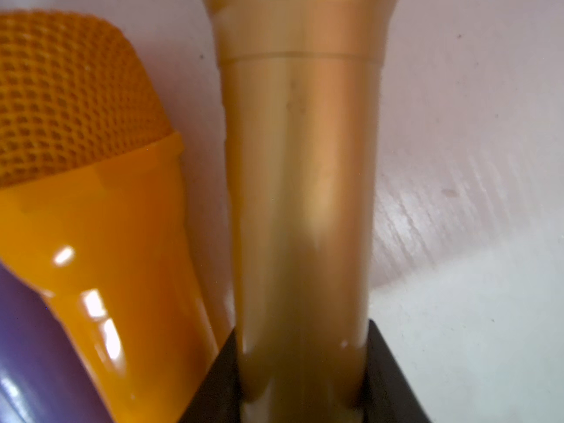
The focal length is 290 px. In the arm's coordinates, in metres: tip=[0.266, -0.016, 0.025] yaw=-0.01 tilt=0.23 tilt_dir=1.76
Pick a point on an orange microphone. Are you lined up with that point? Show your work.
Orange microphone: pixel (77, 229)
Going straight down, the gripper lands at: (304, 306)
Gap right in the picture ≈ -0.046 m
Gap up in the picture ≈ 0.046 m
Picture right, in the arm's axes = (cos(yaw), sin(yaw)) = (cos(-0.01), sin(-0.01)) = (1.000, -0.010)
Picture up, in the arm's axes = (-sin(yaw), cos(yaw)) = (0.010, 1.000)
Move = gap right × picture right + gap up × picture up = -0.046 × (1.000, -0.010) + 0.046 × (0.010, 1.000) = (-0.046, 0.046) m
New position = tip + move = (0.266, -0.016) + (-0.046, 0.046) = (0.220, 0.030) m
Length of the move = √((-0.046)² + 0.046²) = 0.065 m
Lined up (within 0.02 m)? 0.065 ≥ 0.02, so no
